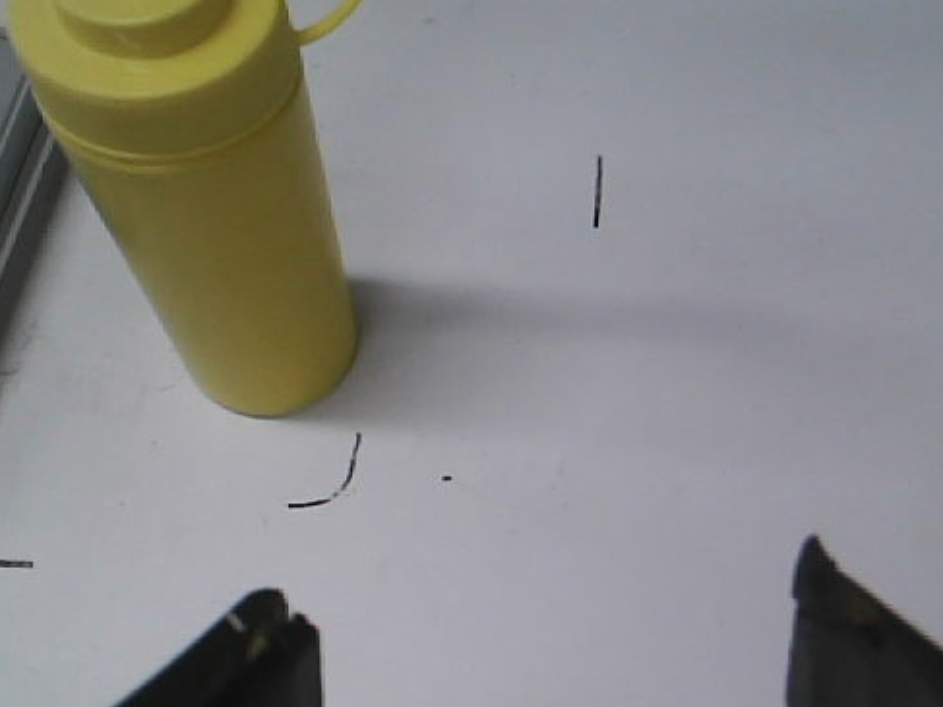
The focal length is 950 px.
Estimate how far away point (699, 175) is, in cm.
42.1
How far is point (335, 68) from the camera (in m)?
0.433
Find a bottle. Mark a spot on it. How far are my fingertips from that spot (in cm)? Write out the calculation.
Where the fingertips would meet: at (555, 651), depth ≈ 11.7 cm
Bottle: at (159, 53), depth ≈ 21.1 cm
Forward = object depth - fingertip depth = 21.1 - 11.7 = 9.4 cm
Right of the fingertips ≈ -8.4 cm
Down from the fingertips ≈ -10.6 cm
Straight-line distance = √(forward² + right² + down²) = √(9.4² + (-8.4)² + (-10.6)²) = 16.5 cm
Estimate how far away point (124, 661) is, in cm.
31.3
